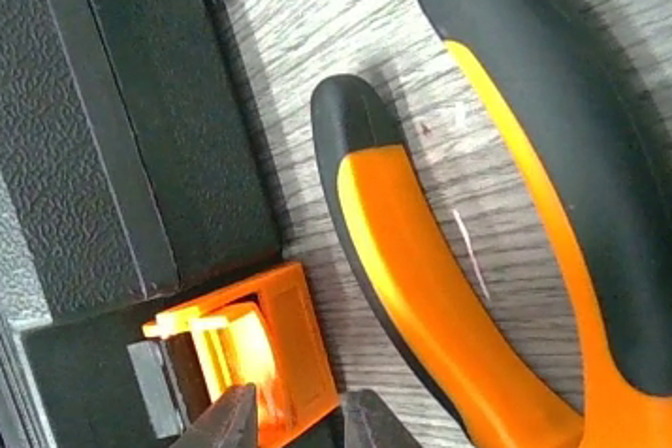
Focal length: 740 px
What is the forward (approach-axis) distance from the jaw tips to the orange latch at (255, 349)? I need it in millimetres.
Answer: 10 millimetres.
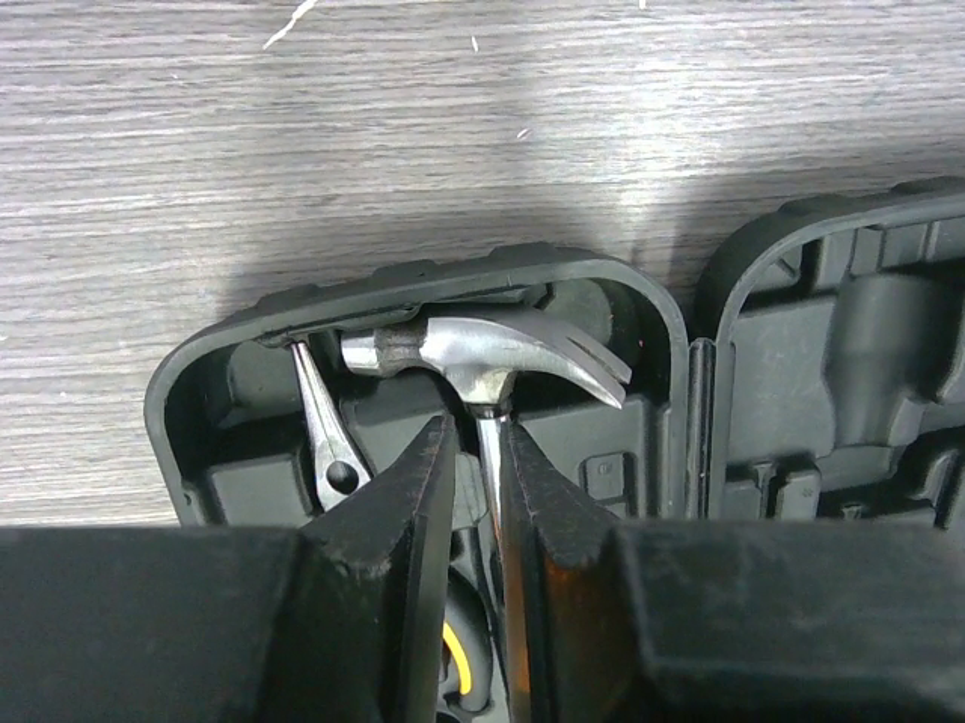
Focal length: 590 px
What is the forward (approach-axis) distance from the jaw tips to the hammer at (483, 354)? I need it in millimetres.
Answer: 14 millimetres.
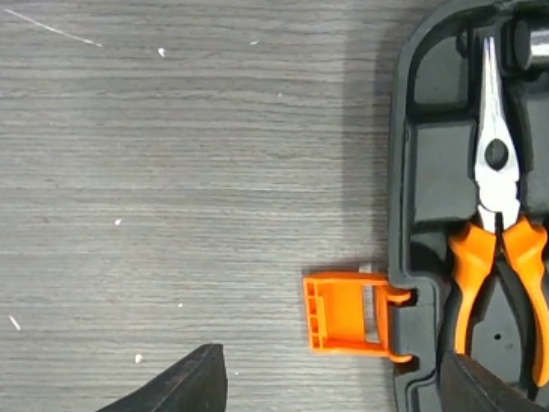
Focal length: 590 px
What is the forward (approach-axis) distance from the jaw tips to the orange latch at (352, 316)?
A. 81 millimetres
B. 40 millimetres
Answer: A.
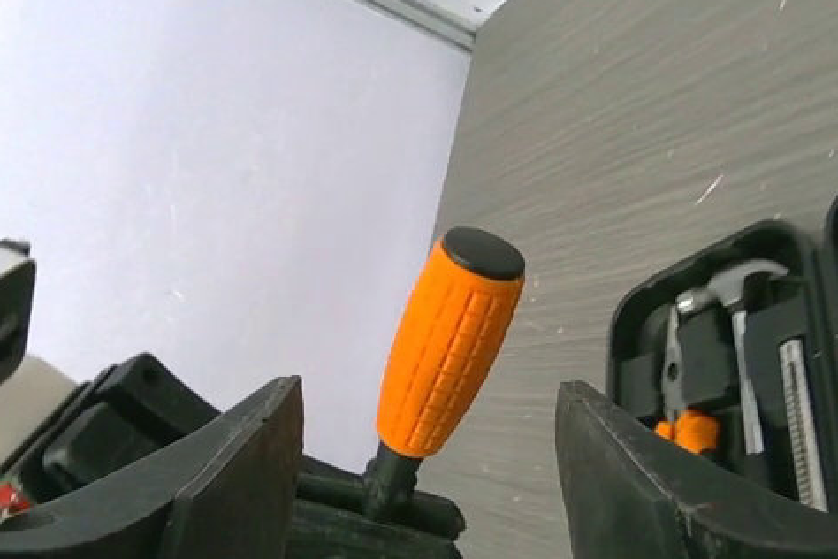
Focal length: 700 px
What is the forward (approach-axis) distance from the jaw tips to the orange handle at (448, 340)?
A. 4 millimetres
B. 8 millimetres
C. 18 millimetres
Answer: C.
